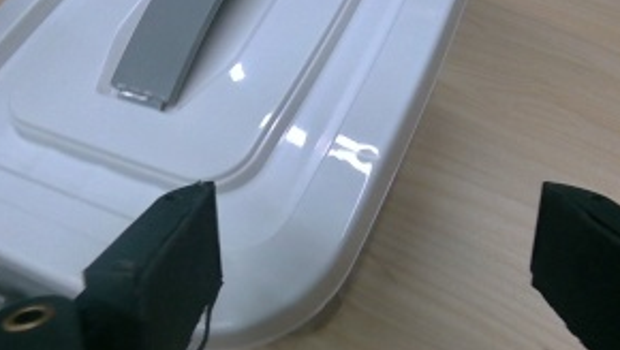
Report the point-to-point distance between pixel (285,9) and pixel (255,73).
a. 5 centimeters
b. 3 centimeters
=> b
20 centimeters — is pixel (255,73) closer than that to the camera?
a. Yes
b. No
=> a
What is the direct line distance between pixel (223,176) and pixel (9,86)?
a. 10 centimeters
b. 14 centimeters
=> a
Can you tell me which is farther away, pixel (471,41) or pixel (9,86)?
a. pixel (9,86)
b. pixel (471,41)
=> b
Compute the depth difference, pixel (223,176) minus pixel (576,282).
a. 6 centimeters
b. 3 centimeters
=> a
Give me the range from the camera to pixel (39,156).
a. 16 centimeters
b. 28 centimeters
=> a
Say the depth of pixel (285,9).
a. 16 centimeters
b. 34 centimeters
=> a
